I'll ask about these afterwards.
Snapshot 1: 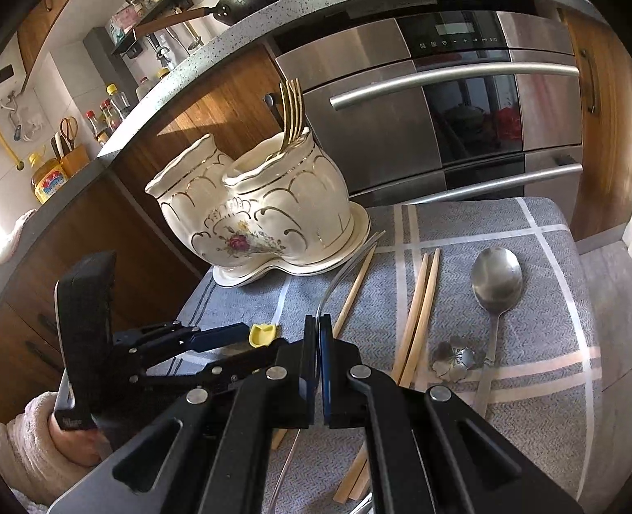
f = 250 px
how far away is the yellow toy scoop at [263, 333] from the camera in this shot 8.4 in.
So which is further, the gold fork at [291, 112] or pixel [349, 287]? Pixel [349, 287].
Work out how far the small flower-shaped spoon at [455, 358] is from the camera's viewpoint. 5.1 in.
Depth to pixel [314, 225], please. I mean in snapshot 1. 7.3 in.
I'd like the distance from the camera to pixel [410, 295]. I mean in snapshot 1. 7.1 in.
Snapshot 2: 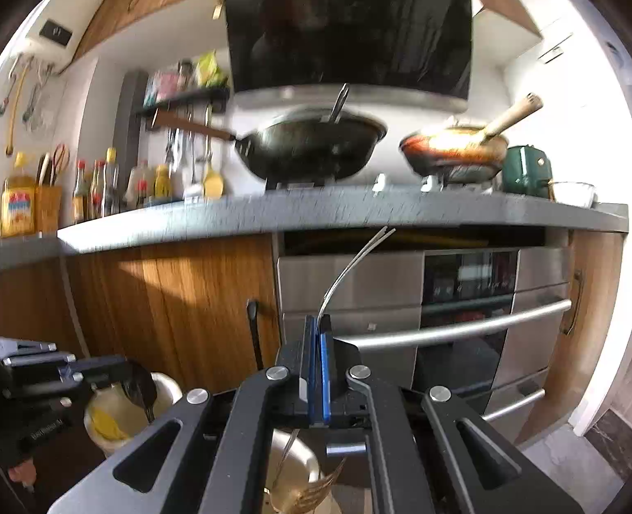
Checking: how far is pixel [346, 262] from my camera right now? 12.8 in.
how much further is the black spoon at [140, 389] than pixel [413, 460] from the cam 3.8 in.
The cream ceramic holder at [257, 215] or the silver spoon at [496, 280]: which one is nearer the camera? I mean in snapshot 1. The silver spoon.
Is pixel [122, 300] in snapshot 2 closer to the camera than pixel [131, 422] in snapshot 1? No.
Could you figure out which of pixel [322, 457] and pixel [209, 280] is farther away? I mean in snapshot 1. Pixel [209, 280].
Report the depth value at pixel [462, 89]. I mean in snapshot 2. 27.2 in.
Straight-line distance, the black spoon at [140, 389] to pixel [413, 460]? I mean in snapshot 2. 7.4 in.
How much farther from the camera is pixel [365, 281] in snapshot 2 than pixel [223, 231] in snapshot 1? 4.9 in.
